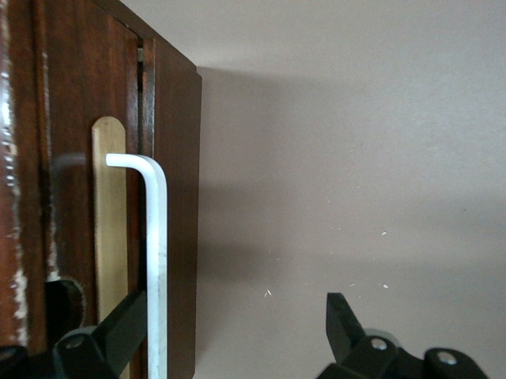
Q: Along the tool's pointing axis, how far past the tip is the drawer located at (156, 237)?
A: 0.2 inches
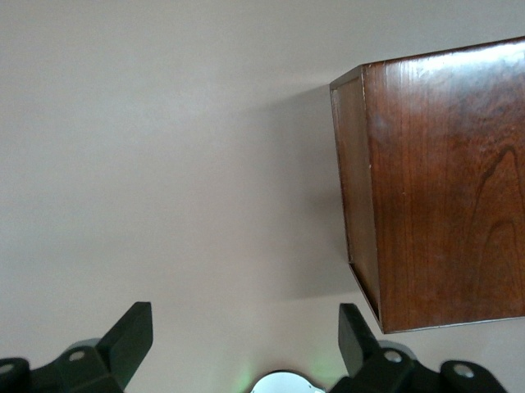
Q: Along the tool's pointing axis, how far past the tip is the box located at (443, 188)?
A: 8.5 inches
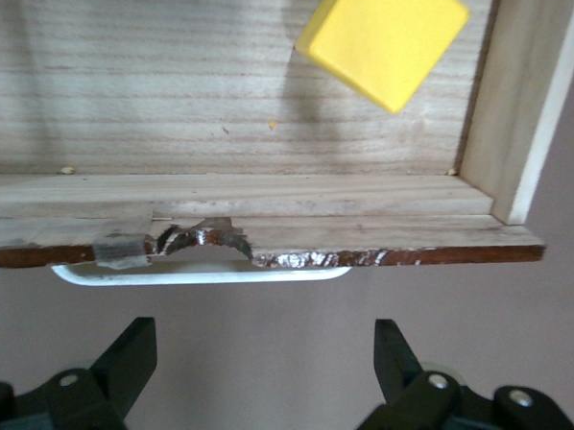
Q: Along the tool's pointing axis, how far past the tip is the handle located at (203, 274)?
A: 1.9 inches
